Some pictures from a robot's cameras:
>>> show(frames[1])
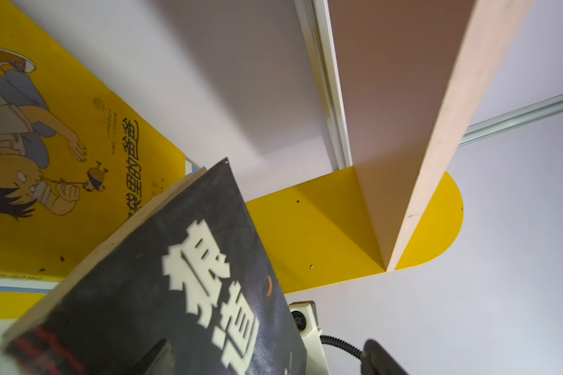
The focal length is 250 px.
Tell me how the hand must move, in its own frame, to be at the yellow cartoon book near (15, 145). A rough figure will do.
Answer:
Left: 14 centimetres; up: 5 centimetres; forward: 9 centimetres.
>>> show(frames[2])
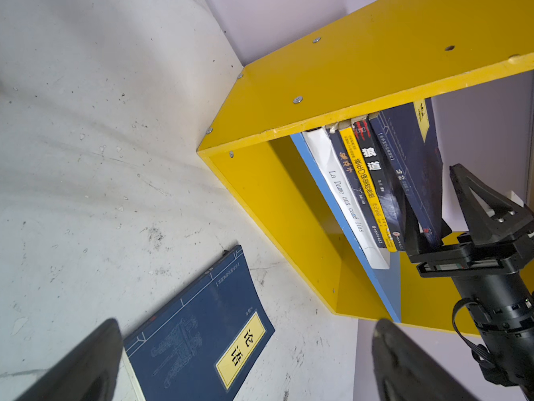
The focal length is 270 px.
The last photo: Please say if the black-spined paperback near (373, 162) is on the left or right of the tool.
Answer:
Right.
